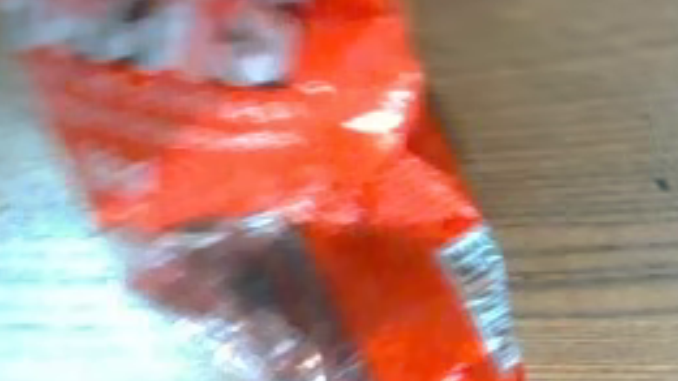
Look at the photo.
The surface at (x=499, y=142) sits 193 millimetres from the camera.
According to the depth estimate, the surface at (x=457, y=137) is 196 millimetres from the camera.
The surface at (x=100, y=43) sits 158 millimetres from the camera.
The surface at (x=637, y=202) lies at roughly 189 millimetres from the camera.
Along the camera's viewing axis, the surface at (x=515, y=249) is 208 millimetres out.
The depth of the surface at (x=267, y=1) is 147 millimetres.
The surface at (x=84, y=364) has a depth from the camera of 300 millimetres.
